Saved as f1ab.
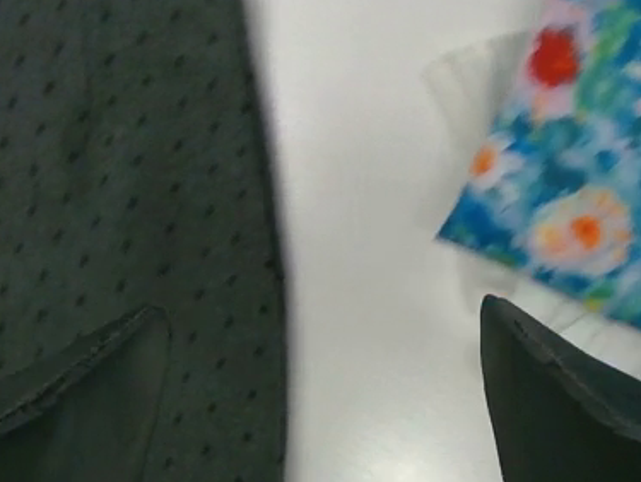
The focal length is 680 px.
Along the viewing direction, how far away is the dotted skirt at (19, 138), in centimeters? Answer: Maybe 36.3 centimetres.
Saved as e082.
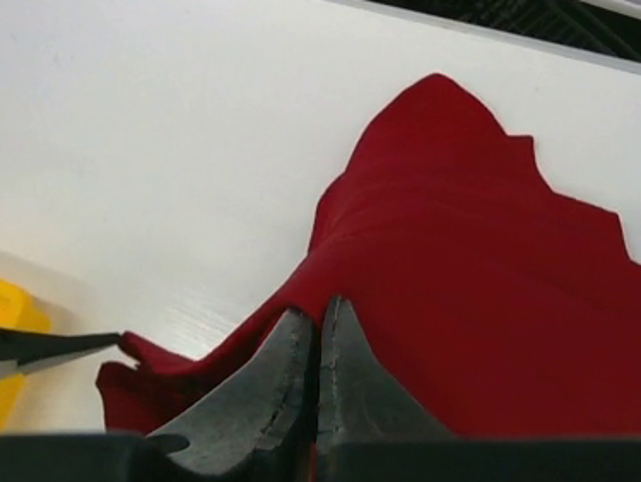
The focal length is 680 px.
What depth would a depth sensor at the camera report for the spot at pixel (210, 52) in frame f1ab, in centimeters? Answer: It's roughly 34.5 centimetres from the lens.
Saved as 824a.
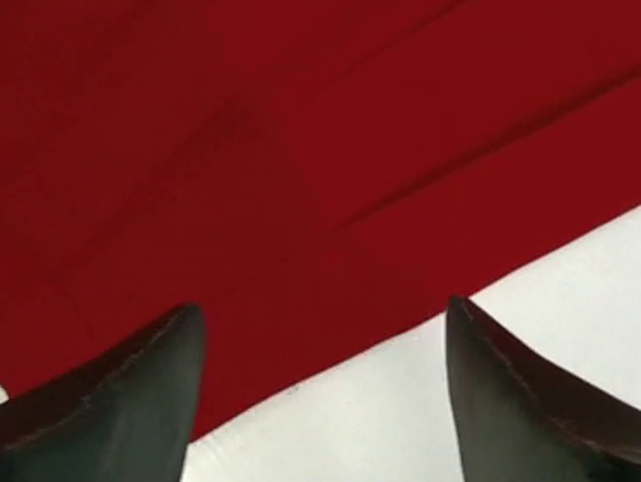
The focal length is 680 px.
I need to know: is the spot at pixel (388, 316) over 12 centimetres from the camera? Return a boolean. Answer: true
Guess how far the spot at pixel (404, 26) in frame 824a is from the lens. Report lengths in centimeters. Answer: Around 25.4 centimetres.
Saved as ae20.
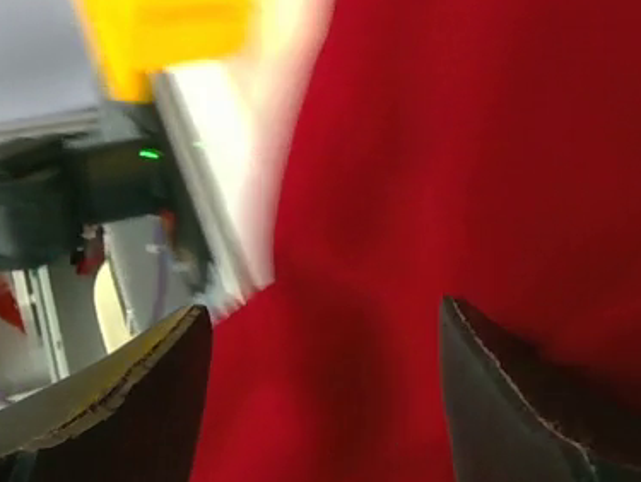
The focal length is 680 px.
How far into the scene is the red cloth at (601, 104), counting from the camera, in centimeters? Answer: Maybe 12.5 centimetres.
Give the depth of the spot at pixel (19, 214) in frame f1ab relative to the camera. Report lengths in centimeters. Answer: Depth: 36.2 centimetres.
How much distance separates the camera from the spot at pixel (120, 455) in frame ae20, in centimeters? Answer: About 9.1 centimetres.
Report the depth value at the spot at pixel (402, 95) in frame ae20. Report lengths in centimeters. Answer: It's about 18.7 centimetres away.
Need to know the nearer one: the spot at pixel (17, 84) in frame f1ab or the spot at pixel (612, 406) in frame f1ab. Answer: The spot at pixel (612, 406) in frame f1ab, by the look of it.
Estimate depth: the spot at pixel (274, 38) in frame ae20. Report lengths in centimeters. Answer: The depth is 27.4 centimetres.
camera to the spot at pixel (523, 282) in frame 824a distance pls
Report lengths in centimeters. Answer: 28.6 centimetres, roughly.
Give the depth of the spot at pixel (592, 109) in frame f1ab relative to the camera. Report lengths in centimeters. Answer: Depth: 26.6 centimetres.
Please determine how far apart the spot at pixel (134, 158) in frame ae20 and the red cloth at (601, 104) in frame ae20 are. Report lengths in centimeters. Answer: It comes to 42.9 centimetres.
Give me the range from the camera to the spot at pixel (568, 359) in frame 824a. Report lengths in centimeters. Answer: The spot at pixel (568, 359) in frame 824a sits about 29.6 centimetres away.
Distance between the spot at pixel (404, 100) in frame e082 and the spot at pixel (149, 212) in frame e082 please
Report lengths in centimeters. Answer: About 24.5 centimetres apart.
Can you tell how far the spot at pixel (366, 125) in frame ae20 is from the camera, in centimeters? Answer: 20.5 centimetres, roughly.
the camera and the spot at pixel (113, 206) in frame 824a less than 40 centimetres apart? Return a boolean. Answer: true
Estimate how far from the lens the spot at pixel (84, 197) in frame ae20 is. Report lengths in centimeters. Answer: Roughly 49.6 centimetres.
